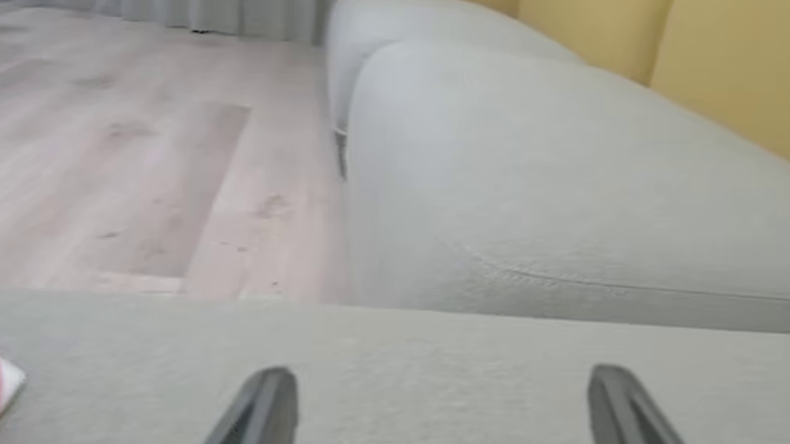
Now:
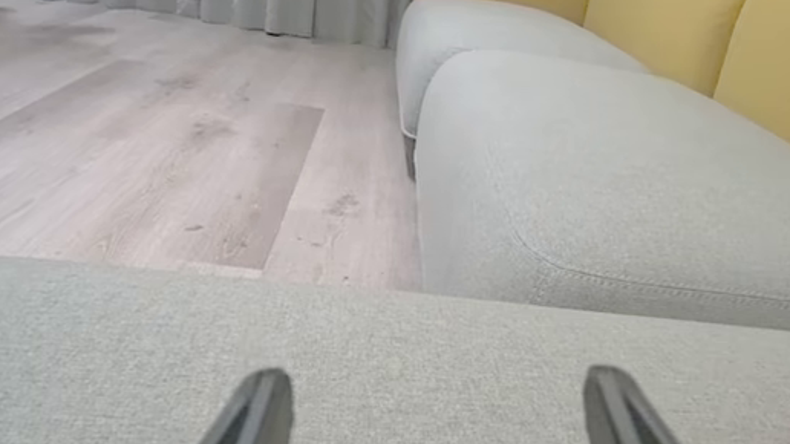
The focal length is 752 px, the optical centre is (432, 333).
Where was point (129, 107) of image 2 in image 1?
[40, 109]
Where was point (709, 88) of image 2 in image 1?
[645, 77]
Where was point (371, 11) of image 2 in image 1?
[300, 6]
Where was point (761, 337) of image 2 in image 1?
[724, 344]
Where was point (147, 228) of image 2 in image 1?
[56, 238]
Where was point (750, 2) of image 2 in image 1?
out of view
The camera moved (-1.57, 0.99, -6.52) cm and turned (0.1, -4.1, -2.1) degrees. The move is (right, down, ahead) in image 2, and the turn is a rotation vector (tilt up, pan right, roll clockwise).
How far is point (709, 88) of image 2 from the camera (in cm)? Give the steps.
Same point in image 1: (645, 77)
Lens distortion: small
Without the rotation = (645, 77) rotated by (-0.1, 4.1, 2.1) degrees = (714, 82)
Shift in y = 82 - 88 = -6 px, too small to triangulate
Depth by eye: about 166.2 cm
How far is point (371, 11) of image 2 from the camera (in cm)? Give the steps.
Same point in image 1: (300, 6)
Lens distortion: small
Without the rotation = (300, 6) rotated by (-0.1, 4.1, 2.1) degrees = (367, 7)
Shift in x = 367 - 371 = -4 px, too small to triangulate
Depth by eye: about 345.8 cm
